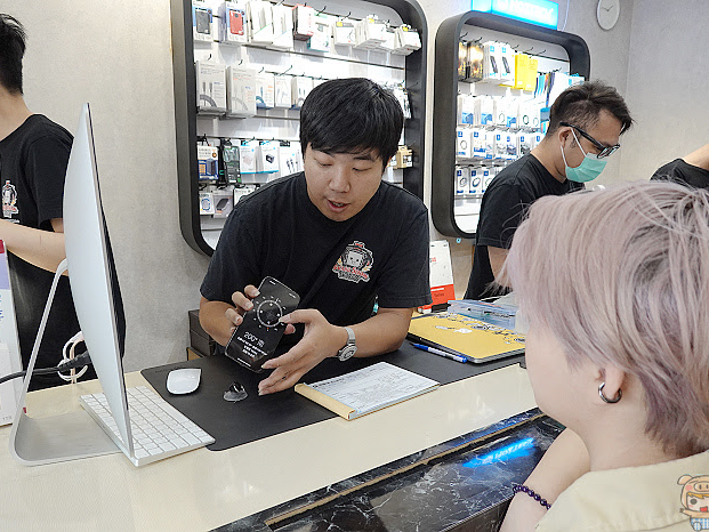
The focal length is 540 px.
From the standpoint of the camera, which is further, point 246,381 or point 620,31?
point 620,31

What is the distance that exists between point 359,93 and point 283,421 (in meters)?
0.89

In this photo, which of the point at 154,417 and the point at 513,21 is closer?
the point at 154,417

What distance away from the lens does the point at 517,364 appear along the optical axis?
1.47 metres

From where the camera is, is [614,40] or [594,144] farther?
[614,40]

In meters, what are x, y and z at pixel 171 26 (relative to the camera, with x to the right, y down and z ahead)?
(-0.91, -1.19, 2.66)

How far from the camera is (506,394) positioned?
127cm

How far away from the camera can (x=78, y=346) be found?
5.08 ft

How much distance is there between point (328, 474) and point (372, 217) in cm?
94

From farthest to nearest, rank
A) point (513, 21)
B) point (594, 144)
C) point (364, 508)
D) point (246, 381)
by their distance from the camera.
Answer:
1. point (513, 21)
2. point (594, 144)
3. point (246, 381)
4. point (364, 508)

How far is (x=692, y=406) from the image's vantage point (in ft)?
1.93

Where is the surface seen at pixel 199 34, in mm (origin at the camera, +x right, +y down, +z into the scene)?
(-763, -1135, 2626)

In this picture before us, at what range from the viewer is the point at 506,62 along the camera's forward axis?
12.5 ft

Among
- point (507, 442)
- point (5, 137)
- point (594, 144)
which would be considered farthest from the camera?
point (594, 144)

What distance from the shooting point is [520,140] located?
4.11m

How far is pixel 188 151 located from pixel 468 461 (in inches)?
83.1

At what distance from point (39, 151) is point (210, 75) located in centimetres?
130

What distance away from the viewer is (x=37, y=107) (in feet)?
7.84

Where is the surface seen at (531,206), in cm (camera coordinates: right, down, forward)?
(23, -8, 70)

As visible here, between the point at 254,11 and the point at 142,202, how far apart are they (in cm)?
114

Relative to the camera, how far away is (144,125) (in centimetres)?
266

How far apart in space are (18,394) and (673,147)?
5.20 meters

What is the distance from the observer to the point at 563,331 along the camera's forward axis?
0.63 metres
